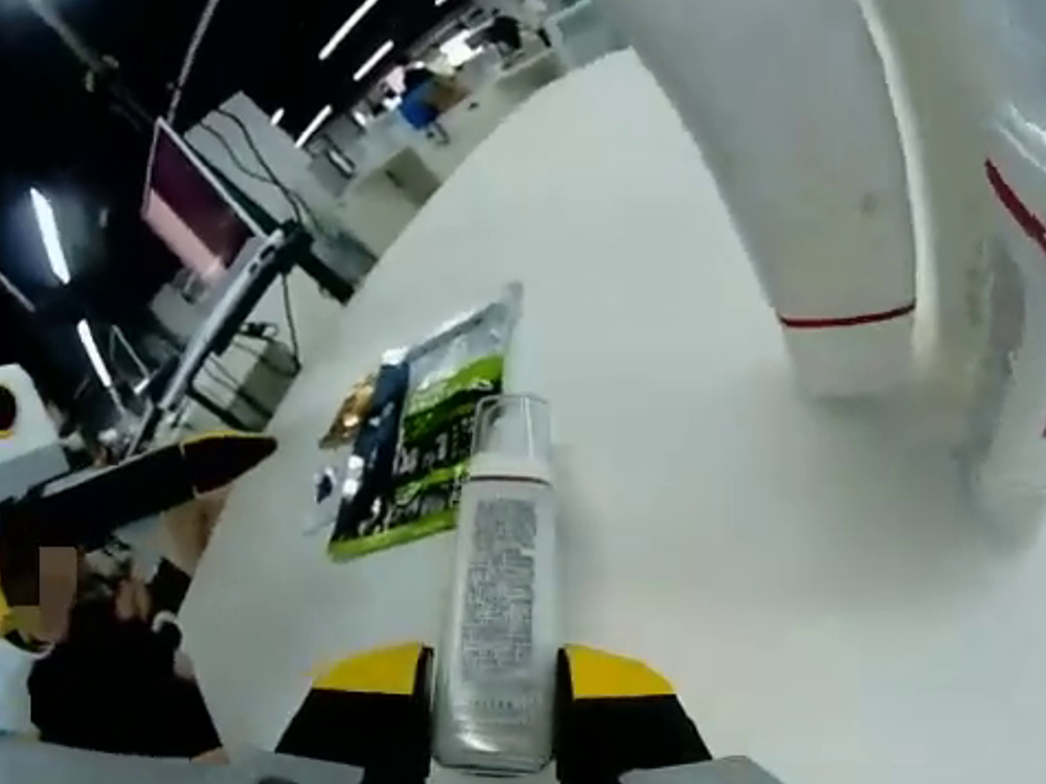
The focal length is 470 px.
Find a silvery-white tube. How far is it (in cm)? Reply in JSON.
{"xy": [497, 659], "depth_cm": 9.6}
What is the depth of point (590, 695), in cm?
8.0
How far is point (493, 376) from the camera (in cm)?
23.1
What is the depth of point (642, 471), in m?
0.146
